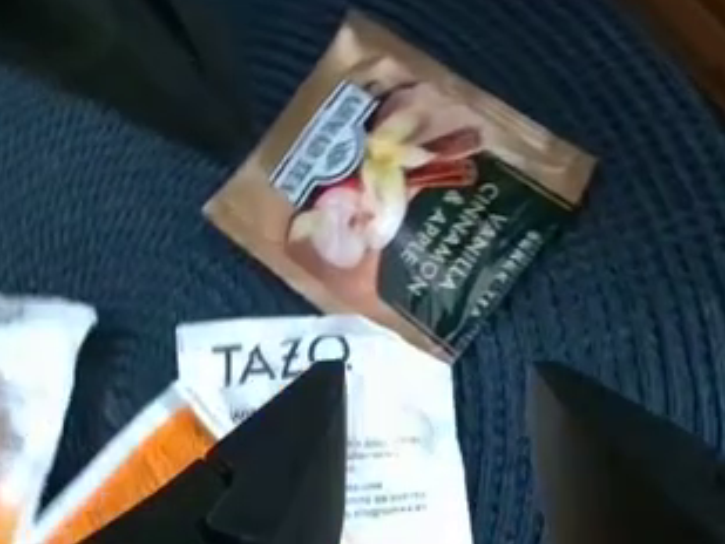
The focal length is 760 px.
Query: I'd like the distance from the camera to the spot at <653, 402>. Answer in a sentence.
Result: In this image, the depth of the spot at <653, 402> is roughly 16.3 cm.
Query: When you look at this picture and think about how far things are from the camera, which would you say is nearer, the spot at <700, 517> or the white sachet at pixel <407, 442>? Answer in a sentence.
Result: The nearer to the camera, of the spot at <700, 517> and the white sachet at pixel <407, 442>, is the spot at <700, 517>.
Query: Can you measure the white sachet at pixel <407, 442> to the spot at <686, 420>? Reply in plain English.
Result: Straight-line distance, the white sachet at pixel <407, 442> to the spot at <686, 420>: 6.0 cm.
Query: Which is more close to camera, the spot at <686, 420> or the spot at <519, 31>? Answer in a sentence.
Result: Out of the spot at <686, 420> and the spot at <519, 31>, closest to the camera is the spot at <686, 420>.
